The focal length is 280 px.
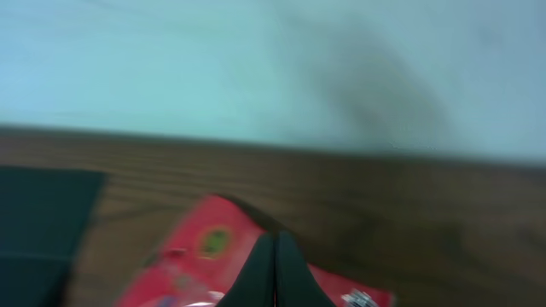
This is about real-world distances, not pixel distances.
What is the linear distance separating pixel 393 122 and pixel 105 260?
27.0cm

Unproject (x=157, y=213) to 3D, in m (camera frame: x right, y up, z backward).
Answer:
(-0.097, -0.053, -0.237)

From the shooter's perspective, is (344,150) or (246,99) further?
(344,150)

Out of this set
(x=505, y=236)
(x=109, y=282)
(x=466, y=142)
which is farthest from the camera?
(x=466, y=142)

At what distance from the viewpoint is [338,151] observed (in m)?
0.27

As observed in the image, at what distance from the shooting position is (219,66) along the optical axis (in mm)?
221

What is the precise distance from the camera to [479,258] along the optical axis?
0.740ft

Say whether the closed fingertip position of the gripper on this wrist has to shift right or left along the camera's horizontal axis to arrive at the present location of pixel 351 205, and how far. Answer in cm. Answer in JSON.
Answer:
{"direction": "right", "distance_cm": 7.1}

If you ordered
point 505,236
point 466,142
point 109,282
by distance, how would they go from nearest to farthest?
point 109,282 → point 505,236 → point 466,142

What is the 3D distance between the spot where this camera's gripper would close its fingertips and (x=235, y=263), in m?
0.14

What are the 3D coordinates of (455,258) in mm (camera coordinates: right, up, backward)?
(152, -88, -225)

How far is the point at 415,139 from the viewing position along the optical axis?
26.4 cm

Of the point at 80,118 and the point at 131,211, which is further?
the point at 80,118

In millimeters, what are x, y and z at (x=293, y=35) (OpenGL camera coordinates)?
(16, 85, -202)

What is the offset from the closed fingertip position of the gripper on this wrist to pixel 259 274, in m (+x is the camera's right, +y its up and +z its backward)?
(-0.002, 0.005, 0.028)

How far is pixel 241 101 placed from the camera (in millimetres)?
242

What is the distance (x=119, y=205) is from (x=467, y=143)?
331mm

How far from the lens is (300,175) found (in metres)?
0.26

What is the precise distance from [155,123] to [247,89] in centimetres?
10.1

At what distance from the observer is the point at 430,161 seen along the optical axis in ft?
0.88

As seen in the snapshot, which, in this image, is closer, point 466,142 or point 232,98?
point 232,98

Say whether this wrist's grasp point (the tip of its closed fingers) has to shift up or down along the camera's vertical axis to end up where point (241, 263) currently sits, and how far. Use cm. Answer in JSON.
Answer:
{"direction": "down", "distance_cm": 5.3}

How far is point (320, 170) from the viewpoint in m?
0.26

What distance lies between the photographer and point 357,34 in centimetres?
19.9

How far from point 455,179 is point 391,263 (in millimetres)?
108

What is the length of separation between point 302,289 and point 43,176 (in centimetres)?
28.7

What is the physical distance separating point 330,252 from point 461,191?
0.14 meters
